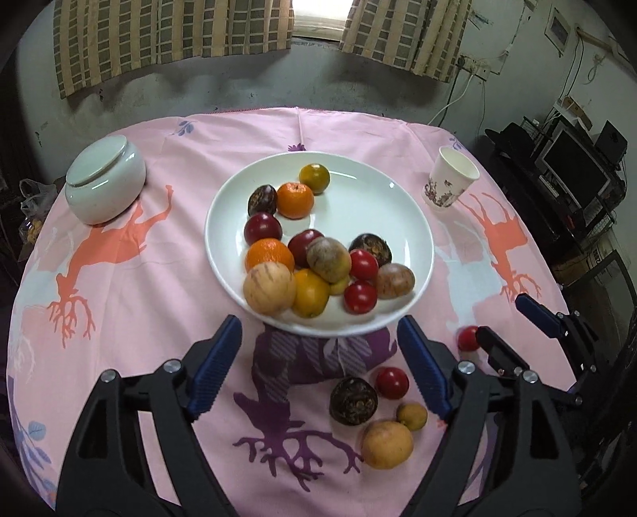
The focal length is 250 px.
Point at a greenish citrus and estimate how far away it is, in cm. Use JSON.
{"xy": [315, 178], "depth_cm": 29.5}
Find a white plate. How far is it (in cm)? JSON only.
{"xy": [382, 191], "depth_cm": 32.3}
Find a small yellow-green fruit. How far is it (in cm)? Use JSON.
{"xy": [412, 416], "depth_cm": 16.8}
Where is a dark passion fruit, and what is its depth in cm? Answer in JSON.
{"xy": [353, 401], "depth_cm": 17.1}
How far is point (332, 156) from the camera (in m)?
0.333
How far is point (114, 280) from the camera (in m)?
0.206
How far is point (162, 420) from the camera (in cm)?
4.8
